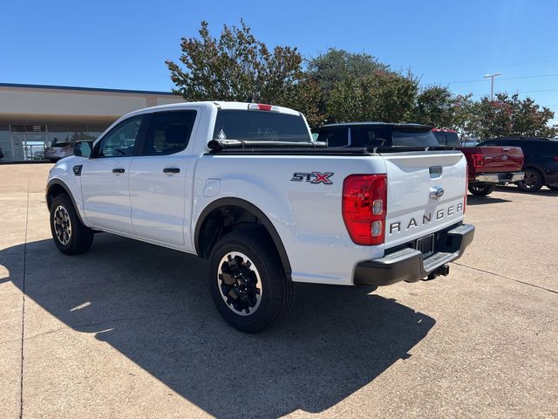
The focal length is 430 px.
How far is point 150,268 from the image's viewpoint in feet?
18.2

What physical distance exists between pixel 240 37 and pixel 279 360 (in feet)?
54.7

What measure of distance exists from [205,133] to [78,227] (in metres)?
2.84

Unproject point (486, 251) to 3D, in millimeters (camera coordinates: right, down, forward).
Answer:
(3081, 629, 6414)

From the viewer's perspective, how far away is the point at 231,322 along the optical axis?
3.77 meters

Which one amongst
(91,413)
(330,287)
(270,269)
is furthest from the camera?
(330,287)

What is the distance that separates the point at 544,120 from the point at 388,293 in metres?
25.2

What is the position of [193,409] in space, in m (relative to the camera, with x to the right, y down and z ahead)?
(-0.53, 1.25, 2.70)

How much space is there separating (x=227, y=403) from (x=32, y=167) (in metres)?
28.8

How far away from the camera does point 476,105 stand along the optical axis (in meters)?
26.1

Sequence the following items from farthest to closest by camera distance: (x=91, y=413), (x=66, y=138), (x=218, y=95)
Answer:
1. (x=66, y=138)
2. (x=218, y=95)
3. (x=91, y=413)

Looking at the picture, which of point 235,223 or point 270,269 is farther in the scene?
point 235,223

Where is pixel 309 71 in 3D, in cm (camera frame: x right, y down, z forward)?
(267, -1228, 3831)

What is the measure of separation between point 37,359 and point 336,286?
296 cm

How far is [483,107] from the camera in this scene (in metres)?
25.8

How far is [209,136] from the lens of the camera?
13.5 ft

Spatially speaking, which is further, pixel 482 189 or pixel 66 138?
pixel 66 138

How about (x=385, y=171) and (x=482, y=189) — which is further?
(x=482, y=189)

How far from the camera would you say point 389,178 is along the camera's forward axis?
302 centimetres

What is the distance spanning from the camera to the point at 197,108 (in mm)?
4328

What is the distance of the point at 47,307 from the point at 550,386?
4.32 metres

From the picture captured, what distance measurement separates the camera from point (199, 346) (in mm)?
3475

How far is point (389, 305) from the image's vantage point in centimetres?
439
